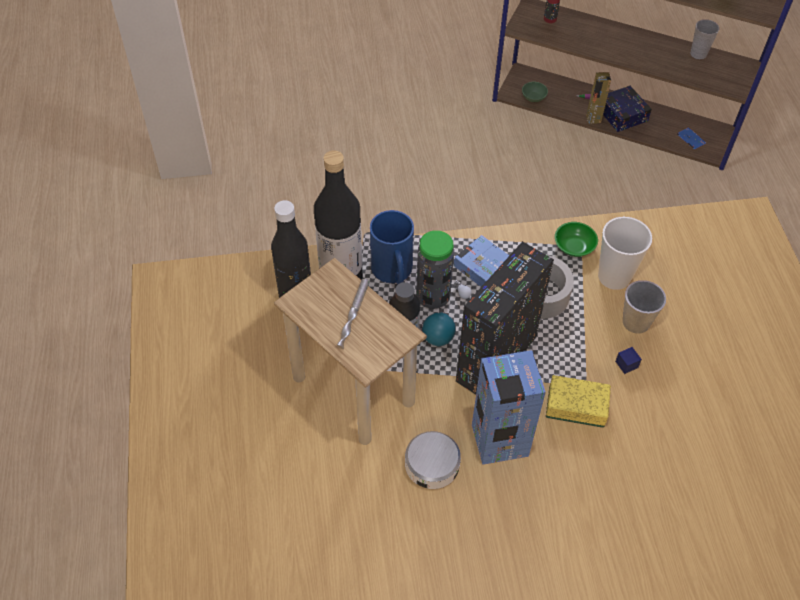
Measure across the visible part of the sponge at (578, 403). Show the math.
Real span ~ 6.9 cm
Opposite edges: (575, 422), (582, 380)
Apparent span = sqrt((582 - 575)**2 + (422 - 380)**2) = 43 px
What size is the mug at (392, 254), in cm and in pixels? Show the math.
Real span ~ 12.6 cm
Opposite edges: (392, 210), (392, 282)
Apparent span = 282 - 210 = 72 px
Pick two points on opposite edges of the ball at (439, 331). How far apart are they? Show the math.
Real span ~ 5.4 cm
Opposite edges: (439, 312), (439, 345)
Apparent span = 345 - 312 = 33 px
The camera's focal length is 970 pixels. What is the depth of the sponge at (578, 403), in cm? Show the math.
Distance = focal length * real span / apparent span = 970 * 6.9 / 43 = 155.7 cm
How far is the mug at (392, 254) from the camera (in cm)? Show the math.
Distance = focal length * real span / apparent span = 970 * 12.6 / 72 = 169.8 cm
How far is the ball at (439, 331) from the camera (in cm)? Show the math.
Distance = focal length * real span / apparent span = 970 * 5.4 / 33 = 158.7 cm
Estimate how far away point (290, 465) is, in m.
1.498
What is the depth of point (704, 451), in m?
1.519
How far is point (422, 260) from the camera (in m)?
1.571
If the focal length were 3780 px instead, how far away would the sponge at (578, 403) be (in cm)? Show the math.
Distance = focal length * real span / apparent span = 3780 * 6.9 / 43 = 606.6 cm
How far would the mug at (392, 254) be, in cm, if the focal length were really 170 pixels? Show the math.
Distance = focal length * real span / apparent span = 170 * 12.6 / 72 = 29.8 cm
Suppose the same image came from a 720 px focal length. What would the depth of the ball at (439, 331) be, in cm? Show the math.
Distance = focal length * real span / apparent span = 720 * 5.4 / 33 = 117.8 cm
